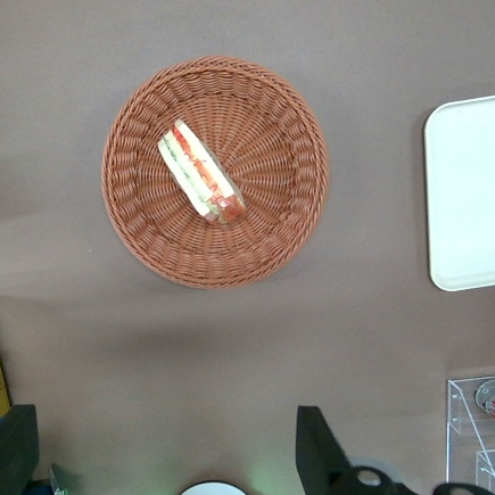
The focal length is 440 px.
Input: Is the basket's width under 10cm?
Output: No
Input: Which is the far one, the sandwich or the basket?
Output: The basket
